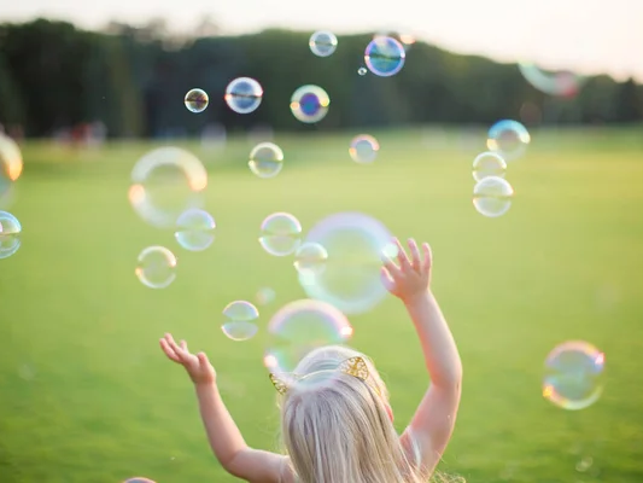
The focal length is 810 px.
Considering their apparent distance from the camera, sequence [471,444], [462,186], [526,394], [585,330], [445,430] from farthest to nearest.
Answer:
1. [462,186]
2. [585,330]
3. [526,394]
4. [471,444]
5. [445,430]

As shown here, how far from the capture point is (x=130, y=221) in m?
15.5

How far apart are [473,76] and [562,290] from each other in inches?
1460

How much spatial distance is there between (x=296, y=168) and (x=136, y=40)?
41.1 ft

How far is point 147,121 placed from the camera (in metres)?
36.5

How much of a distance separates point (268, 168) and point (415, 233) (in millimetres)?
8647

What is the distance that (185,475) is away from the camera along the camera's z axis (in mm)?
3908

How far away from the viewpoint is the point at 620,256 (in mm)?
10555

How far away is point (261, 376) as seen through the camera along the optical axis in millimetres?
5604

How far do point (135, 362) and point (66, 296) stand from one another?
2971mm

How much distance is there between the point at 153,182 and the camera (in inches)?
246

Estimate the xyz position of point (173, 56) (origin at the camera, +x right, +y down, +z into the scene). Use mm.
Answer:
(-7034, -8780, 38385)

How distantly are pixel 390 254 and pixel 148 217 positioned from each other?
2.42 m

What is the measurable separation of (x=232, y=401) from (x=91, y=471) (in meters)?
1.24

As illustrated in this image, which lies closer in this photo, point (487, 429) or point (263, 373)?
point (487, 429)

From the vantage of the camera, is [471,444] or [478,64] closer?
[471,444]

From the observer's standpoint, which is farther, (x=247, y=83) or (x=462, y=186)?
(x=462, y=186)

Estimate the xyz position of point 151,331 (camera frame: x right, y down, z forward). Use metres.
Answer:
(-1.46, 0.77, 6.94)

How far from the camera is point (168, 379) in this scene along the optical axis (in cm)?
548

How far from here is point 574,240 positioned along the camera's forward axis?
40.4 feet

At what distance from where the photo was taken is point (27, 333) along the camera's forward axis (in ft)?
22.3

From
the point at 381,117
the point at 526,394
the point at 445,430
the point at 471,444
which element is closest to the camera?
the point at 445,430

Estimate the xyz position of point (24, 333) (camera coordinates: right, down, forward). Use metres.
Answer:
(-2.48, 0.77, 6.79)
